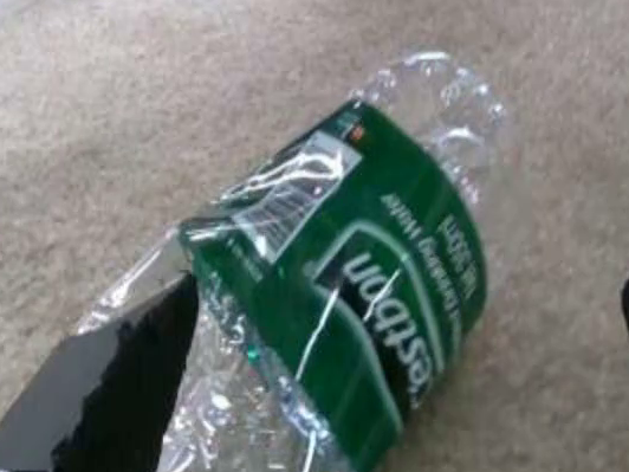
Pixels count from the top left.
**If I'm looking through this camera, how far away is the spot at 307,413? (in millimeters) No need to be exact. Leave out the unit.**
129

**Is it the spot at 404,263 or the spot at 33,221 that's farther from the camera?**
spot at 33,221

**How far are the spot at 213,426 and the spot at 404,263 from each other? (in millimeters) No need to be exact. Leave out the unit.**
69

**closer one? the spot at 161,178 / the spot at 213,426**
spot at 213,426

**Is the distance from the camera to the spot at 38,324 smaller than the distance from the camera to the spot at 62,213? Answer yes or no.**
yes

